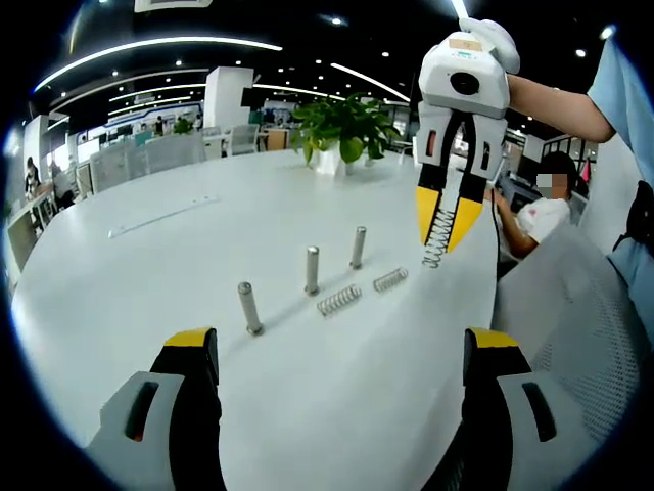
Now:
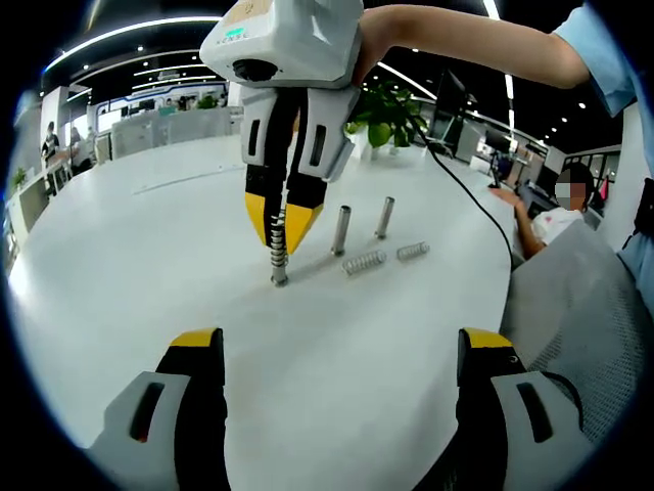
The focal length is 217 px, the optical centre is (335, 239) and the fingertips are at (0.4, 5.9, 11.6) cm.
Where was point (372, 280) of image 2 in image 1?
[350, 316]
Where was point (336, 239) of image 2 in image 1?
[309, 278]
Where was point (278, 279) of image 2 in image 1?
[253, 329]
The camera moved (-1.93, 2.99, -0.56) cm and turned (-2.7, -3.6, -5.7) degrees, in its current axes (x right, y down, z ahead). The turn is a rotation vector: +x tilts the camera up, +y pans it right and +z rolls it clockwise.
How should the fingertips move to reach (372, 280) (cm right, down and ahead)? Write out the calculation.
Same point in image 1: (350, 316)
Lens distortion: too large to triangulate
Depth by eye: about 22.4 cm
Right of the camera: about 3.9 cm
Down from the camera: about 4.4 cm
From the fingertips = (right, down, depth) - fingertips = (3.9, 4.4, 22.4) - (0.4, 5.9, 11.6) = (3.5, -1.5, 10.8) cm
Would the fingertips close on that exact spot? no
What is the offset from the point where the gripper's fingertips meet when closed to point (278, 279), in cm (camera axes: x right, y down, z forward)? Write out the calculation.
Same point in image 1: (253, 329)
Lens distortion: too large to triangulate
Depth by eye: about 19.1 cm
Right of the camera: about -5.2 cm
Down from the camera: about 3.7 cm
From the fingertips = (right, down, depth) - fingertips = (-5.2, 3.7, 19.1) - (0.4, 5.9, 11.6) = (-5.6, -2.2, 7.5) cm
Would the fingertips close on that exact spot? no
